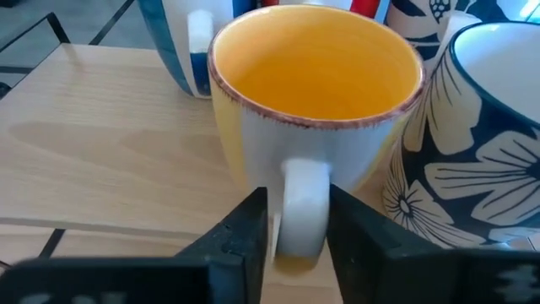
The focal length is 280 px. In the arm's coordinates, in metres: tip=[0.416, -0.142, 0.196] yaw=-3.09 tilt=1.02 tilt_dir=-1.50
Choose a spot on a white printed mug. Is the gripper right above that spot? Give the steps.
White printed mug: at (472, 144)
Spot straight below the gripper: (297, 199)
Error right in the picture ≈ 0.069 m
Error up in the picture ≈ 0.015 m
Picture right, in the arm's axes = (cos(yaw), sin(yaw)) = (cos(-3.09), sin(-3.09)) = (-0.999, -0.052)
Picture up, in the arm's axes = (-sin(yaw), cos(yaw)) = (0.052, -0.999)
Move = error right × picture right + error up × picture up = 0.069 × (-0.999, -0.052) + 0.015 × (0.052, -0.999) = (-0.068, -0.019) m
New position = tip + move = (0.416, -0.142) + (-0.068, -0.019) = (0.348, -0.161) m
Length of the move = √((-0.068)² + (-0.019)²) = 0.071 m
Lined up (within 0.02 m)? 0.071 ≥ 0.02, so no
